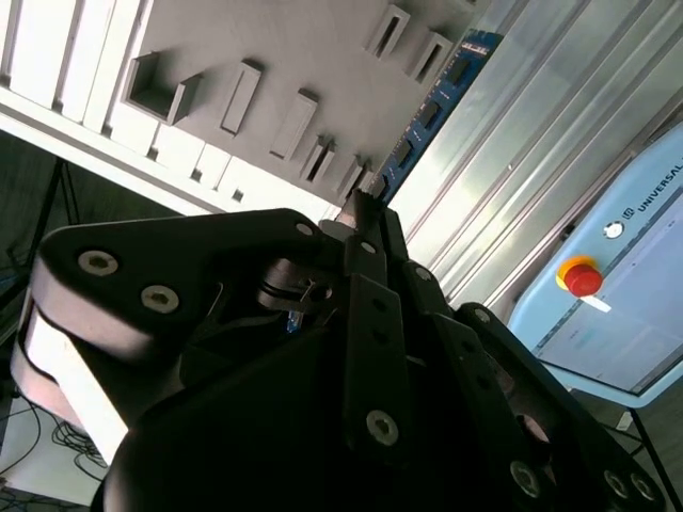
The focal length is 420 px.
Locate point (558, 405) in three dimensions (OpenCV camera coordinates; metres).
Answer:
(0.050, 0.035, 0.096)

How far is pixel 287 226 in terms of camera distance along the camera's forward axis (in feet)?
0.36

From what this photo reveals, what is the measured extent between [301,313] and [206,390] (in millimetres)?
47

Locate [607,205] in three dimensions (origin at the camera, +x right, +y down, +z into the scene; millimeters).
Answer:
(226, -41, 354)

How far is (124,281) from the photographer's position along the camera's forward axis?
0.235 ft

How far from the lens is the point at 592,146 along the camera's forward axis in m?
0.36

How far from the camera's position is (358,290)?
9.7 cm

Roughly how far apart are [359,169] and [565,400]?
0.27 m

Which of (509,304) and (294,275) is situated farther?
(509,304)

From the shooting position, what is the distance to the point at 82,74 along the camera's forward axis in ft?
1.08

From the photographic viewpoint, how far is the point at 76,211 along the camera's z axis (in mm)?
1212

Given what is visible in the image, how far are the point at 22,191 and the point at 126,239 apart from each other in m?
1.49

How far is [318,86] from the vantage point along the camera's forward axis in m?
0.33

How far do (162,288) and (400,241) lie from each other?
88 mm

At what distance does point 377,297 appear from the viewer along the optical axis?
98mm

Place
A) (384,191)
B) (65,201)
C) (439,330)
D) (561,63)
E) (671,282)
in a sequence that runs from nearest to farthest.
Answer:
(439,330) < (384,191) < (561,63) < (671,282) < (65,201)

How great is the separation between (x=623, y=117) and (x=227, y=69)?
328mm

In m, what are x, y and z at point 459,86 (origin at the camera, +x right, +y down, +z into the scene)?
(0.046, -0.065, 0.163)

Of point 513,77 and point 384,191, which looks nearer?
point 384,191

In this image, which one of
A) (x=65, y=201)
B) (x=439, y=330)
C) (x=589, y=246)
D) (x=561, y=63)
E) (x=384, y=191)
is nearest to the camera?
(x=439, y=330)

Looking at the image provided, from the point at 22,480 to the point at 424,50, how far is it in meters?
2.27

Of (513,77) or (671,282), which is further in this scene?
(671,282)

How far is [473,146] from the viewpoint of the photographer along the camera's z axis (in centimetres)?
36.2
